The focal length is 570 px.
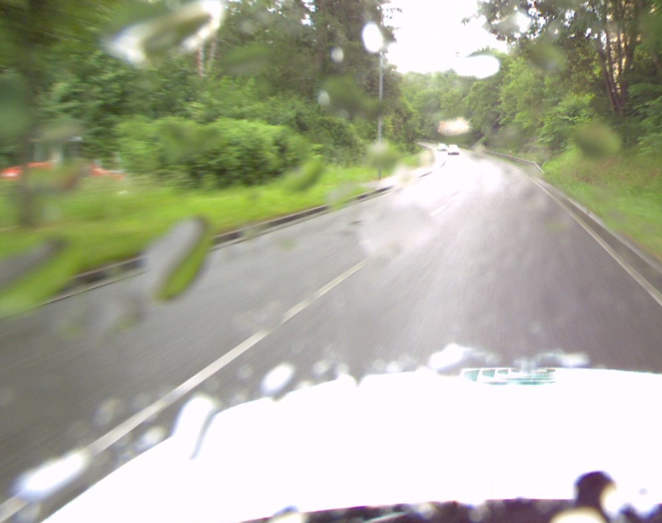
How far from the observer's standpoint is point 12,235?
32.6 feet

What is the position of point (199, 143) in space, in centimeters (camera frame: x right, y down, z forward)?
(-427, -408, 2142)

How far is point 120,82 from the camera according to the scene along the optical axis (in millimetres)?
34223

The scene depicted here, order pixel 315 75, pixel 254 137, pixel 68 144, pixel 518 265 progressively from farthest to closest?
pixel 315 75 > pixel 68 144 > pixel 254 137 > pixel 518 265

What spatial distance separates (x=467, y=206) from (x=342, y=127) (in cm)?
3039

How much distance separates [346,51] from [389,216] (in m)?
30.0

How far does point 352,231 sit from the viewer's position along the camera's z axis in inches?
461

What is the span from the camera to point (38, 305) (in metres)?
7.48

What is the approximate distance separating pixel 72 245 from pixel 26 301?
1.81 meters

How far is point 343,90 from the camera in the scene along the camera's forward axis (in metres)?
50.6

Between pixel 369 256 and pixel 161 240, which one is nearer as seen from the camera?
pixel 369 256

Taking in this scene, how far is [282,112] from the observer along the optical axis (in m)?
38.7

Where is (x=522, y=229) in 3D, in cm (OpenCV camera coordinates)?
(362, -51, 1058)

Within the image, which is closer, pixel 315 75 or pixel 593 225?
pixel 593 225

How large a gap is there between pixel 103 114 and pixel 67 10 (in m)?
24.8

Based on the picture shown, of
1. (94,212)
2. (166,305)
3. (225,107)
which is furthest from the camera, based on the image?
(225,107)

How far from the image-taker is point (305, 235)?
1174 centimetres

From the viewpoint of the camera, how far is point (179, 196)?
1699cm

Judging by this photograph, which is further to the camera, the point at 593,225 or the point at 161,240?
the point at 593,225

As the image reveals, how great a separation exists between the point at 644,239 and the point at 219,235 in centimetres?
735

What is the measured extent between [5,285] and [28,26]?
5.55 metres

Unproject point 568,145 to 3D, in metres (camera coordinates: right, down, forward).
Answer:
(16.25, -7.57, 36.64)

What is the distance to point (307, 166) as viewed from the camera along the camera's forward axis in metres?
32.3
